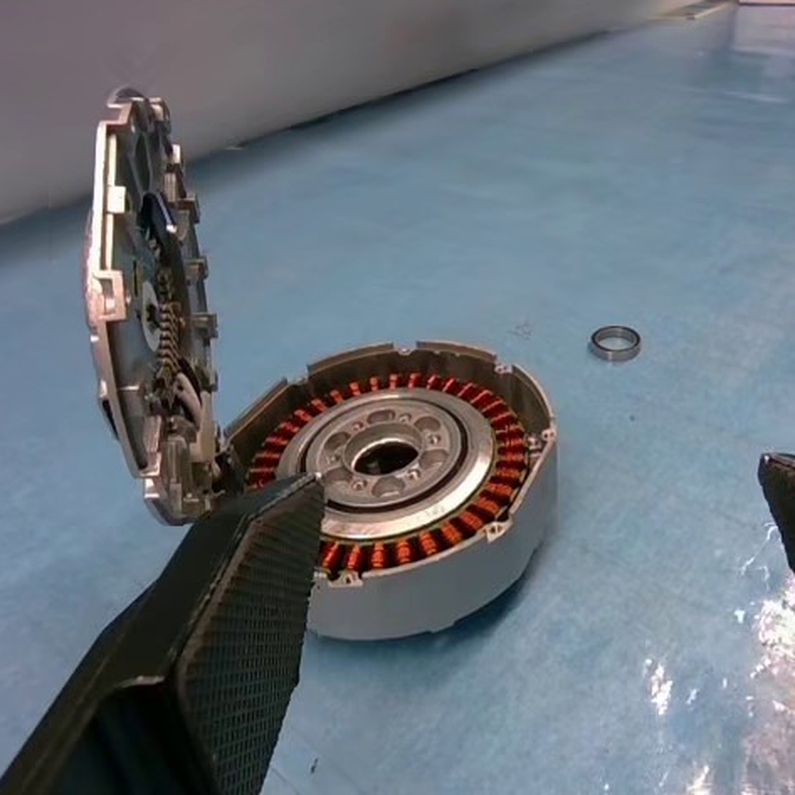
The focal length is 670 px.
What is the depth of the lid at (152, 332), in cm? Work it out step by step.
True span ≈ 7.9 cm
Opposite edges: (119, 91), (179, 521)
Span in pixels = √((179 − 119)² + (521 − 91)²) = 434 px
Distance = focal length × true span / span in pixels = 670 × 7.9 / 434 = 12.2 cm
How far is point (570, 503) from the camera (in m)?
0.191
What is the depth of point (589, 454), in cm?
20.6
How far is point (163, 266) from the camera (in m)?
0.132
